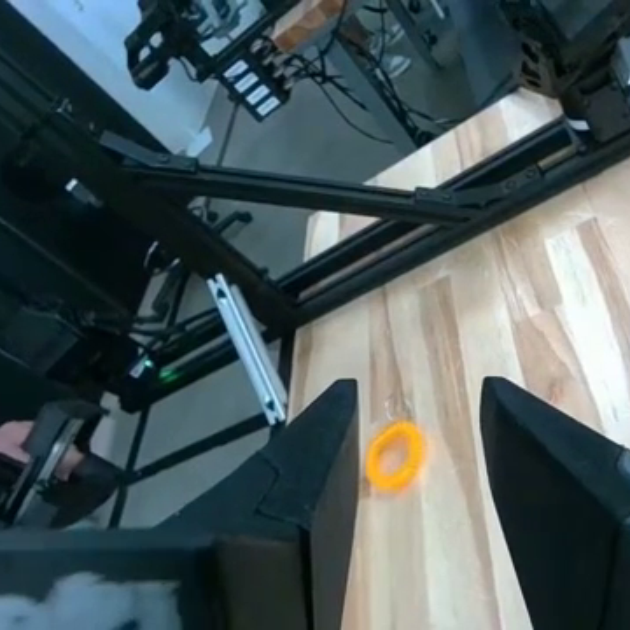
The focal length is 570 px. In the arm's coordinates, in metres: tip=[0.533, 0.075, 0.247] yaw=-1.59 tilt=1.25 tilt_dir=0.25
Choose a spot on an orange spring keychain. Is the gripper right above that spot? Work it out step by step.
Orange spring keychain: at (401, 434)
Spot straight below the gripper: right of the picture
Offset right in the picture ~ -0.170 m
Offset up in the picture ~ 0.180 m
Picture right, in the arm's axes = (cos(yaw), sin(yaw)) = (cos(-1.59), sin(-1.59)) = (-0.019, -1.000)
Picture up, in the arm's axes = (-sin(yaw), cos(yaw)) = (1.000, -0.019)
Move = offset right * picture right + offset up * picture up = -0.170 * (-0.019, -1.000) + 0.180 * (1.000, -0.019) = (0.183, 0.167) m
Target = tip + move = (0.533, 0.075) + (0.183, 0.167) = (0.716, 0.242) m
Distance to move = sqrt(0.183**2 + 0.167**2) = 0.248 m
Lined up (within 0.02 m)? 0.248 >= 0.02, so no
